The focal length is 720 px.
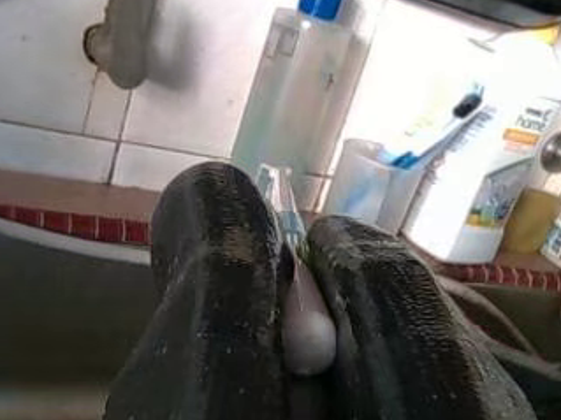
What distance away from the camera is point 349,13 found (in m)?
0.59

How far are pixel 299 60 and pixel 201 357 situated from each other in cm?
48.0

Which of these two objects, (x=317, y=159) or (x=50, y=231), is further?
(x=317, y=159)

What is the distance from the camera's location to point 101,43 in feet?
1.58

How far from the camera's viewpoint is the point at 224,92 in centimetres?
57.6

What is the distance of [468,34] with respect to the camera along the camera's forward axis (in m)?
0.62

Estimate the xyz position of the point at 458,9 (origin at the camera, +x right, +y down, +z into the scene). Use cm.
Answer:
(15.3, -17.4, 61.4)

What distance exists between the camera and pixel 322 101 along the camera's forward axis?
1.799 feet

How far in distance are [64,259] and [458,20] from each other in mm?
391

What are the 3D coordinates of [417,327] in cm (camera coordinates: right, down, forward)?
(1.3, 1.1, 6.9)

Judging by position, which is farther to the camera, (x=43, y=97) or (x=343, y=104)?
(x=343, y=104)

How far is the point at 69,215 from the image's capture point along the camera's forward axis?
493 millimetres

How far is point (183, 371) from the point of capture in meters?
0.06

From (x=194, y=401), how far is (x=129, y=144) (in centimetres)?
52.0

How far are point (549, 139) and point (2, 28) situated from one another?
54.5 centimetres

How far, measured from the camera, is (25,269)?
1.530 feet

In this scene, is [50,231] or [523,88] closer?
[50,231]

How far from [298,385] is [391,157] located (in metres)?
0.53

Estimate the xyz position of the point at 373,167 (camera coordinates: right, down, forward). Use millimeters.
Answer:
(75, -35, 584)

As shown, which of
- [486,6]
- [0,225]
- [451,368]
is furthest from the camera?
[486,6]

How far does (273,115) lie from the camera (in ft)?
1.77

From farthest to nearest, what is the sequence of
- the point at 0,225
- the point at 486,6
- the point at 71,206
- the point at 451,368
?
the point at 486,6 → the point at 71,206 → the point at 0,225 → the point at 451,368
